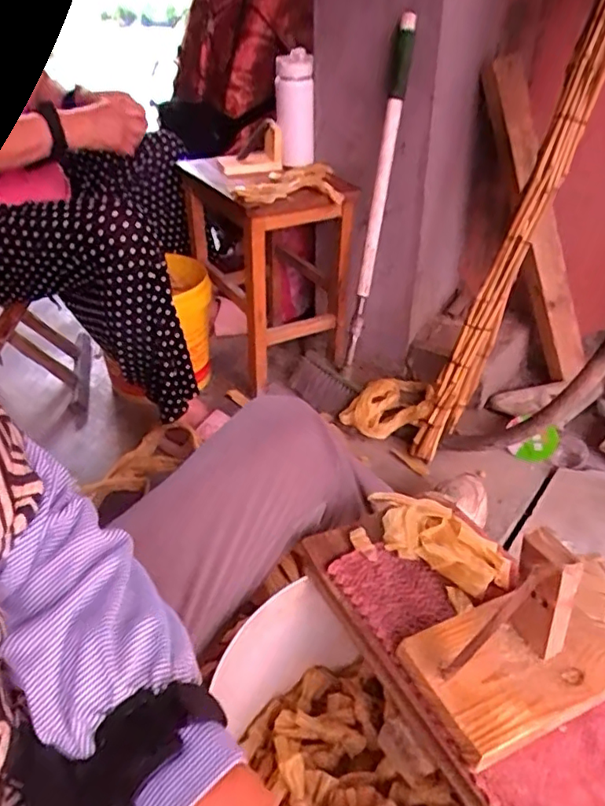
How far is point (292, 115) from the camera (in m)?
1.077
